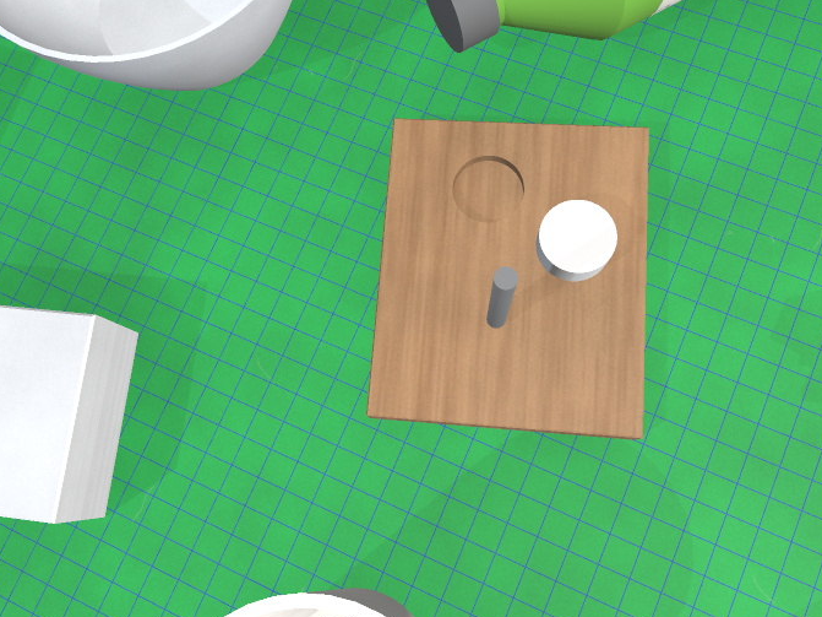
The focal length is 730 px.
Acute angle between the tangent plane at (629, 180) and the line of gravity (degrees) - 90°
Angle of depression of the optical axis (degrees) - 77°
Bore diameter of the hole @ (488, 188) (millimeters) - 24mm
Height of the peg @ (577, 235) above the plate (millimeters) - 10mm
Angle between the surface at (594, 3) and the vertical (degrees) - 12°
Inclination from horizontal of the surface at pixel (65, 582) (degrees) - 0°
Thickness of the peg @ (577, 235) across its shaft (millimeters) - 24mm
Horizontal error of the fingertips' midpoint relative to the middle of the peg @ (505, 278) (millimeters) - 73mm
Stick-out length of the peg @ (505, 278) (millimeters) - 51mm
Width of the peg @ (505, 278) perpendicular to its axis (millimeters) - 6mm
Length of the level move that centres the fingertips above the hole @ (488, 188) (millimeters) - 117mm
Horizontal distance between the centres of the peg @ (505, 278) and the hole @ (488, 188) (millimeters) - 44mm
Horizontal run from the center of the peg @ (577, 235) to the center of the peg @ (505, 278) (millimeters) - 35mm
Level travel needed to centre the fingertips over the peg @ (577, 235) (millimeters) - 103mm
